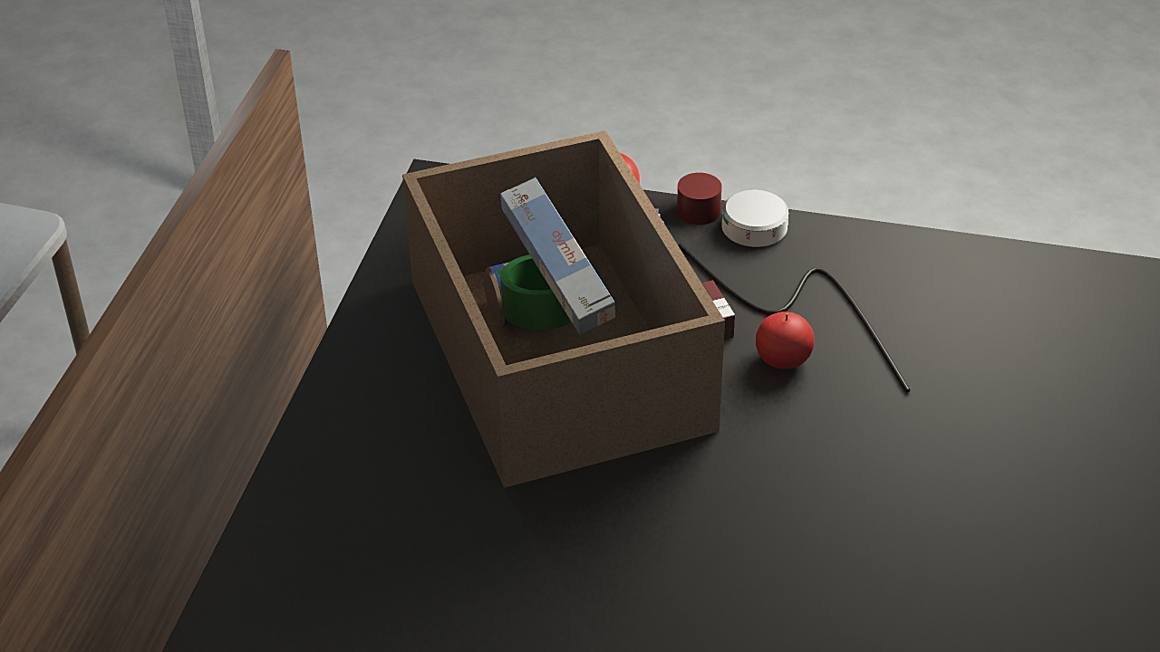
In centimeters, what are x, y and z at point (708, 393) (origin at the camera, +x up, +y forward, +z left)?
(-7.6, 210.4, -14.4)

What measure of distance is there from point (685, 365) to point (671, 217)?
430mm

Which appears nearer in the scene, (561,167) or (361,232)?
(561,167)

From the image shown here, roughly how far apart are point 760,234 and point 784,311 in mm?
128

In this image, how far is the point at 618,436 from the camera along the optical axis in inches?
82.59

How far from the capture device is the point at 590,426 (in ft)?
6.798

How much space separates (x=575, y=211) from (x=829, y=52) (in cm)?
175.6

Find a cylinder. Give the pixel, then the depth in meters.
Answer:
(699, 198), 2.411 meters

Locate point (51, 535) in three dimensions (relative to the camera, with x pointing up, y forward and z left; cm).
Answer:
(-22.5, 200.6, 56.8)

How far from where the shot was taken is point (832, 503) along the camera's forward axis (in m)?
2.064

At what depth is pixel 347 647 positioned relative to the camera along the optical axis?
1920 millimetres

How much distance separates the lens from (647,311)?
226.9cm

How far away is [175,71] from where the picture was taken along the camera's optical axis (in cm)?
394.6

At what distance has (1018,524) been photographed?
6.683 feet

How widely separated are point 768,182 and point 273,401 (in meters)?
1.334

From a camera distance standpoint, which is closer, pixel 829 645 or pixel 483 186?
pixel 829 645

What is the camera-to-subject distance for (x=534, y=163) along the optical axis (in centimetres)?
228.6

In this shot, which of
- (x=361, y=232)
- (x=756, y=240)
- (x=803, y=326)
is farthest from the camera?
(x=361, y=232)
